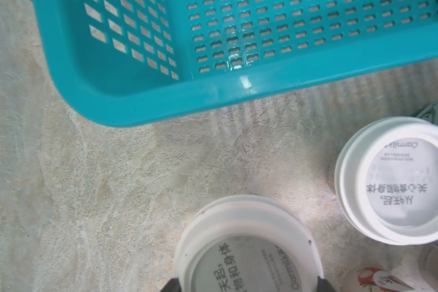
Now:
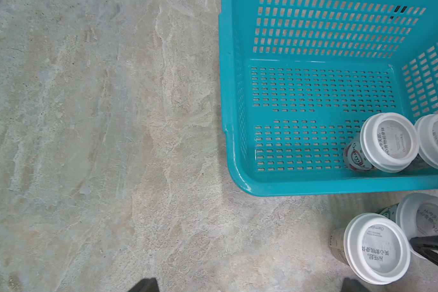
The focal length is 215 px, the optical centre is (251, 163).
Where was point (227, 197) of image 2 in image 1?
[163, 134]
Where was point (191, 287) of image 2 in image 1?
[138, 257]
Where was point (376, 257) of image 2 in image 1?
[399, 199]
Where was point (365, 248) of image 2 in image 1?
[375, 188]
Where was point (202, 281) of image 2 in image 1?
[150, 249]
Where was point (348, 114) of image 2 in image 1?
out of view
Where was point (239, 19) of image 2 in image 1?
out of view
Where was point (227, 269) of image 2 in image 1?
[180, 231]
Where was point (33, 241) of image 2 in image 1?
out of view
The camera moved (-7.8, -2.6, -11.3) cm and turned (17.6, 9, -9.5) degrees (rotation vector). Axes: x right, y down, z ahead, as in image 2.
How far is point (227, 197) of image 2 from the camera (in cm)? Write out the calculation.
In image 1: (163, 134)
Lens distortion: small
With the camera's turn undone = (163, 134) rotated by (-17.6, -9, 9.5) degrees = (122, 182)
Disparity in x = 122 − 227 = -105 px
Pixels from centre = 122 − 251 = -129 px
Depth = (focal length × move right − pixels from centre × move ahead) ÷ disparity = (215 × (-7.8) − (-129) × (-11.3)) ÷ (-105) = (-1677 − 1457.7) ÷ (-105) = -3134.7 ÷ (-105) = 29.9 cm
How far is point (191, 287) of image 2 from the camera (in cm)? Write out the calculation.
In image 1: (138, 257)
Lens distortion: small, but non-square pixels can throw off triangulation
Estimated depth ≈ 26.6 cm
